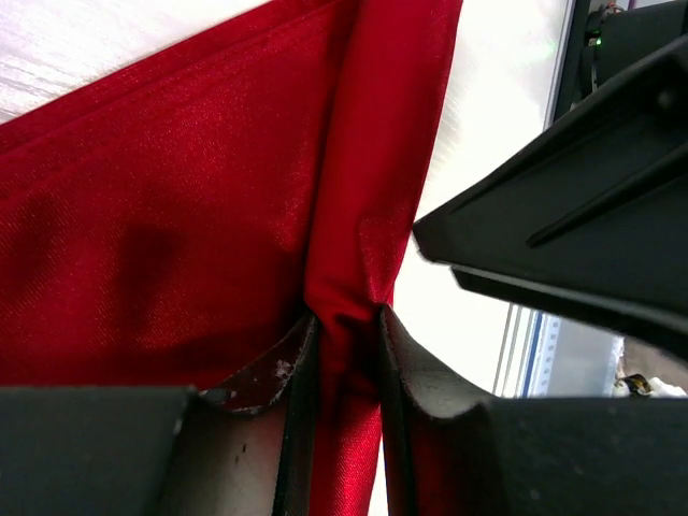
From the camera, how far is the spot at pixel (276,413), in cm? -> 6.8 cm or so.
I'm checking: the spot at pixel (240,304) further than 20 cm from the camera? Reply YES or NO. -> NO.
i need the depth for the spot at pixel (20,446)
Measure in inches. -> Close to 1.3 in.
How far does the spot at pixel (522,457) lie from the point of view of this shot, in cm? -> I'd estimate 3.2 cm.
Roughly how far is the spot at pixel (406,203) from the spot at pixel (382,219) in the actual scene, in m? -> About 0.012 m apart.
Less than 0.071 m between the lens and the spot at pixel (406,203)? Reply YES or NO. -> NO.
